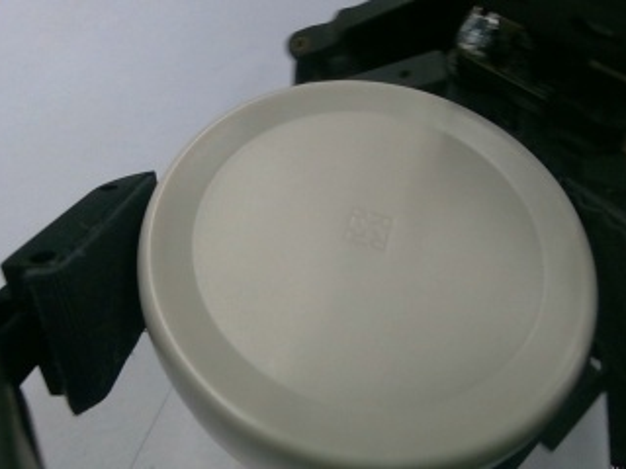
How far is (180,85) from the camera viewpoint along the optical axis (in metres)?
0.33

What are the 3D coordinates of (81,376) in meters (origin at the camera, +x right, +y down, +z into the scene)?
(-0.038, 0.023, 0.070)

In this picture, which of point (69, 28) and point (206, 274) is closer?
point (206, 274)

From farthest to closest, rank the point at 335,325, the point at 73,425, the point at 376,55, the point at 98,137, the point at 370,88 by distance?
the point at 98,137 → the point at 73,425 → the point at 376,55 → the point at 370,88 → the point at 335,325

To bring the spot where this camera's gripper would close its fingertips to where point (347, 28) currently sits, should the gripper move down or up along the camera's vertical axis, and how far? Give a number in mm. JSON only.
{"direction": "up", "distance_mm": 57}

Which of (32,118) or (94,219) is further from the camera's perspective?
(32,118)

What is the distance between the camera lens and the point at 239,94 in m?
0.32

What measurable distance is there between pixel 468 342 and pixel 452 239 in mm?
19

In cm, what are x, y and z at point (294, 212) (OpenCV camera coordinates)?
(-0.3, -0.4, 7.8)

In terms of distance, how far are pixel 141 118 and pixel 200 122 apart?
0.04m

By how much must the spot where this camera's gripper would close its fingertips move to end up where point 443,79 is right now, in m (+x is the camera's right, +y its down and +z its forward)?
(0.028, -0.039, 0.010)

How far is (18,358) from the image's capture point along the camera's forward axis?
2.57 inches

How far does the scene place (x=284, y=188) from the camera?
3.15 inches

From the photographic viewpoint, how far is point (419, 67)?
4.76 inches

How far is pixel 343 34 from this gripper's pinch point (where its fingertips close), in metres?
0.06

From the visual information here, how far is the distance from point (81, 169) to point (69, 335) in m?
0.25

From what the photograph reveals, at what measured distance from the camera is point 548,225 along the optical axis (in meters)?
0.08

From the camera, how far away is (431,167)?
82 millimetres

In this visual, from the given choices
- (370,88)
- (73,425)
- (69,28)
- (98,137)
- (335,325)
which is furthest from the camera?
(69,28)

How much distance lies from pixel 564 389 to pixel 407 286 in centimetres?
2.8

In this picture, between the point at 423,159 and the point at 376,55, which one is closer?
the point at 423,159

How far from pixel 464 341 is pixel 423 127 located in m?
0.04

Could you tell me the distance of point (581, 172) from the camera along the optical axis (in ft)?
0.29

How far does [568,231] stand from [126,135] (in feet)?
0.95

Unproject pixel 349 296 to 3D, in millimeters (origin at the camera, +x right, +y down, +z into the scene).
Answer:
(6, 10, 70)

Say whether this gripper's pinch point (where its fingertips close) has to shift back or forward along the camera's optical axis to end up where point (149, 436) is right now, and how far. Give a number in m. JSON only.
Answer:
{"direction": "forward", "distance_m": 0.082}

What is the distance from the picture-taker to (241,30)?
37.4cm
